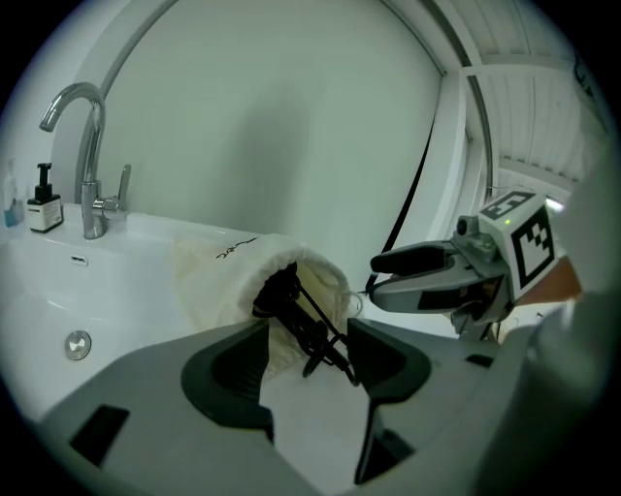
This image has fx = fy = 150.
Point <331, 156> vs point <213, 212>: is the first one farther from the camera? yes
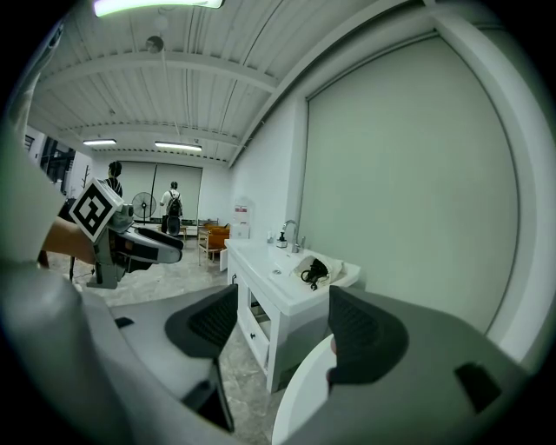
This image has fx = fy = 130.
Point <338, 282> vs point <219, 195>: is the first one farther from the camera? no
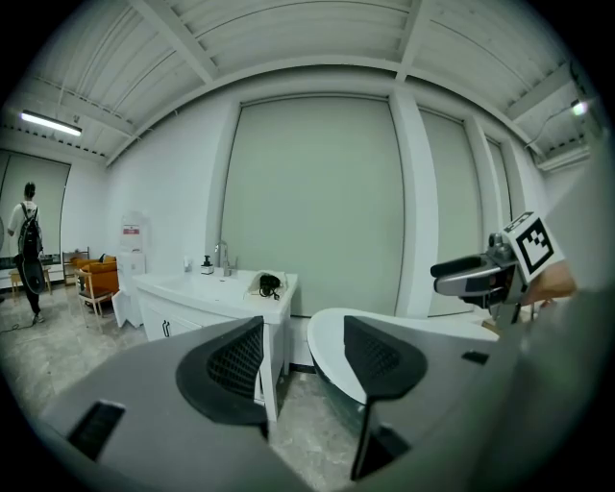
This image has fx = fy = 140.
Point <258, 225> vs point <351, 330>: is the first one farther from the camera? yes
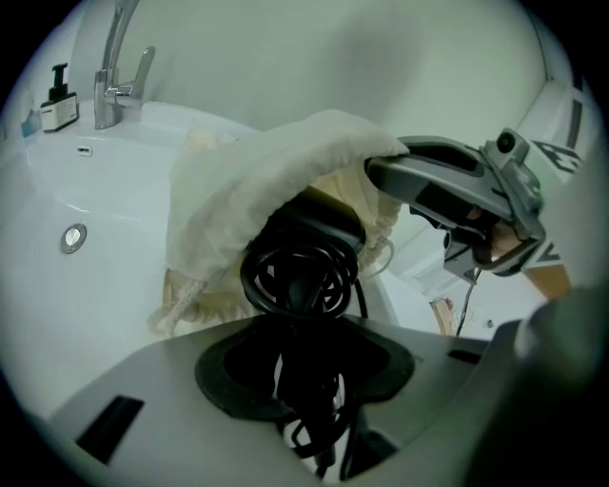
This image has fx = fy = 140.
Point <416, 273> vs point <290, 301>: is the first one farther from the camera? yes
